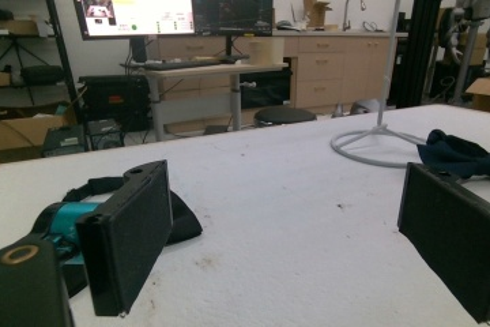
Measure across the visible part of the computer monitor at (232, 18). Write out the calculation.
Physical span: about 50.5 cm
Endpoints: (193, 18), (272, 18)
Span in the image = 272 - 193 = 79 px
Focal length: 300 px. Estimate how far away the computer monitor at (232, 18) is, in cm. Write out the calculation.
Distance from the camera = focal length * physical span / span in the image = 300 * 50.5 / 79 = 191.8 cm
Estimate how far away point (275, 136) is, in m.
0.44
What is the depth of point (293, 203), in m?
0.26
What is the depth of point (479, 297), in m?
0.07
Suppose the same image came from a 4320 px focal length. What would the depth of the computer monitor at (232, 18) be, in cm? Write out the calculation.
Distance from the camera = focal length * physical span / span in the image = 4320 * 50.5 / 79 = 2761.5 cm
